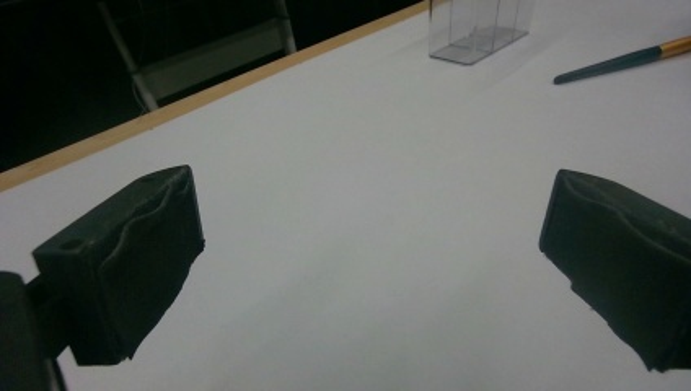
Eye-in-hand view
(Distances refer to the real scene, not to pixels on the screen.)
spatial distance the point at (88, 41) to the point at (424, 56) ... 1535 millimetres
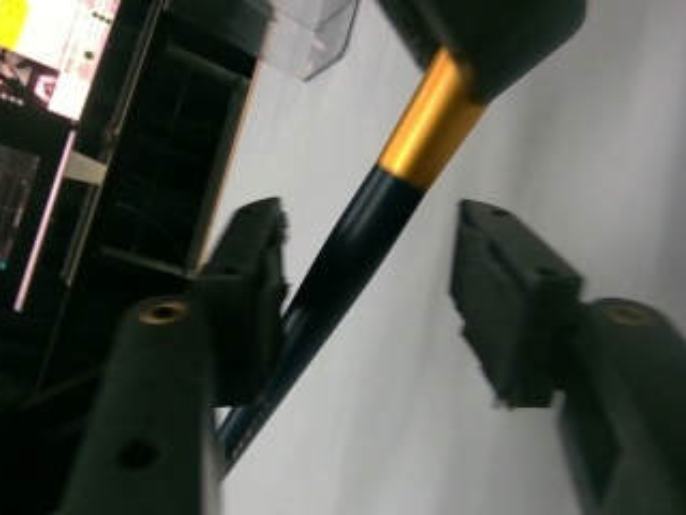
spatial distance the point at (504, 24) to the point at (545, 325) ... 47 millimetres
